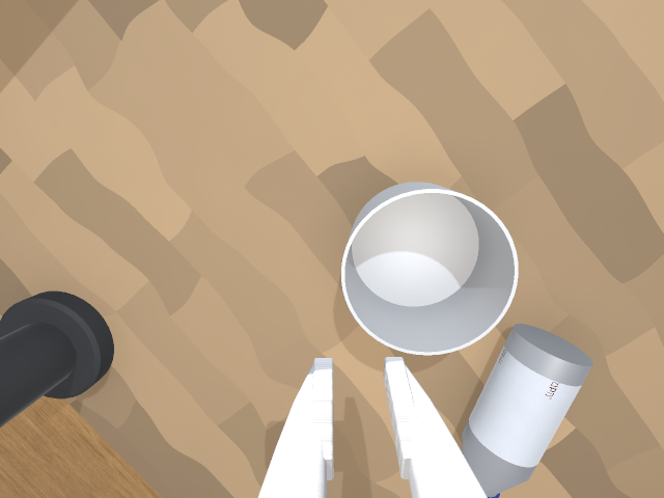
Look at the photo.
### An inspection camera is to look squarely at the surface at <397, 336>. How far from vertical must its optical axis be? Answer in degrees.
about 89 deg

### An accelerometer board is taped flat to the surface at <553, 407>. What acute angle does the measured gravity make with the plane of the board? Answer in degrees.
about 80 deg

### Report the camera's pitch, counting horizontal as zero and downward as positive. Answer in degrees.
about 75 deg

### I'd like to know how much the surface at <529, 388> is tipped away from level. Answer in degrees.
about 31 deg

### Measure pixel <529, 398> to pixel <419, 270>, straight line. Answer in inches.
about 4.3 inches

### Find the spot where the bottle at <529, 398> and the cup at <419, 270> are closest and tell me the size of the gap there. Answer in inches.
about 1.5 inches

